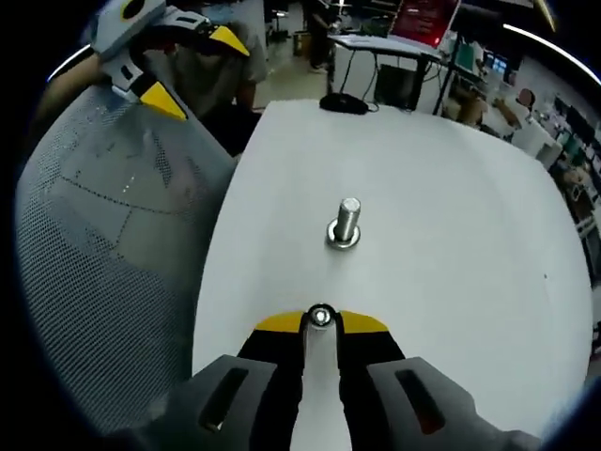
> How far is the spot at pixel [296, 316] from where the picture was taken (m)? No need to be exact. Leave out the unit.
0.10
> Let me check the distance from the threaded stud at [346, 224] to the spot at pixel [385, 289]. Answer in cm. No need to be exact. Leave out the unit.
9
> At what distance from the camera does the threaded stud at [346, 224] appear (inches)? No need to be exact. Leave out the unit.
7
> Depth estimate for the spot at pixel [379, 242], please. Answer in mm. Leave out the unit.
234
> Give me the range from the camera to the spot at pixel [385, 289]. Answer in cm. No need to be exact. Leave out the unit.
20
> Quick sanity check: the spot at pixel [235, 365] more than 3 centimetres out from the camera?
yes
